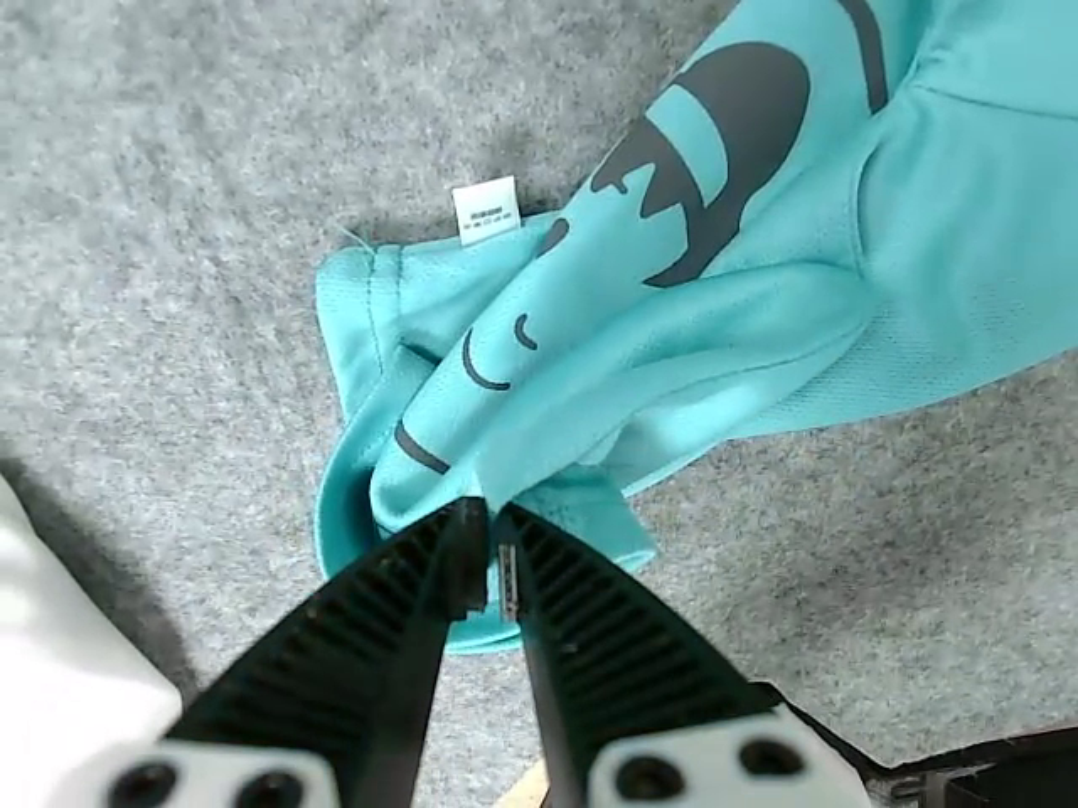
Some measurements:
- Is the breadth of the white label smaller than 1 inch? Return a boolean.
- true
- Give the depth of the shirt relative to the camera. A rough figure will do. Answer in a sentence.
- I'd say 7 inches.
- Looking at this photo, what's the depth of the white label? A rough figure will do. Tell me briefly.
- Roughly 7 inches.
